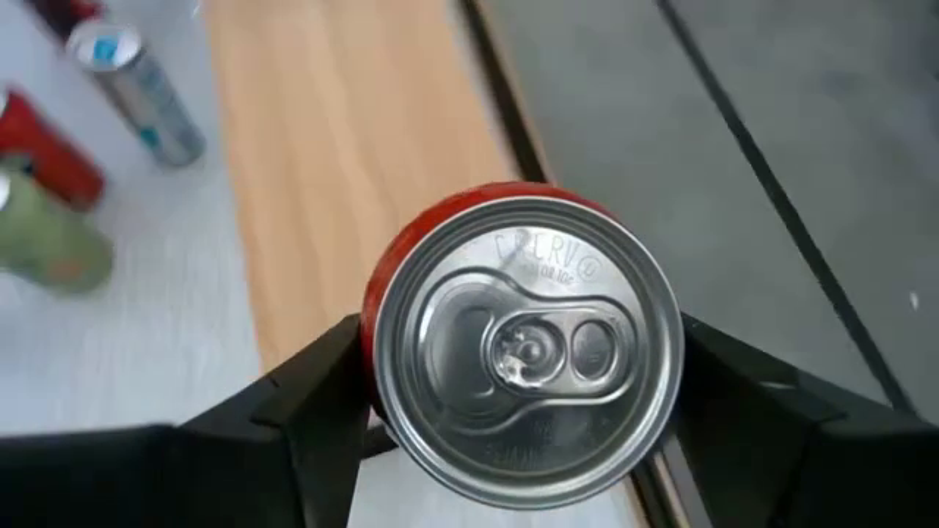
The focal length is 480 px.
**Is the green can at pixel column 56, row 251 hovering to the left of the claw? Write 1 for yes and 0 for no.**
1

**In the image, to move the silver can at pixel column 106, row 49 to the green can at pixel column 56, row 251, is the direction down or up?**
down

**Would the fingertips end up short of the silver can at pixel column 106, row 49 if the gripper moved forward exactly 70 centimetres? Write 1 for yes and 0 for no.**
0

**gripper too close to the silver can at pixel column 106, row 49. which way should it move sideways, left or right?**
right

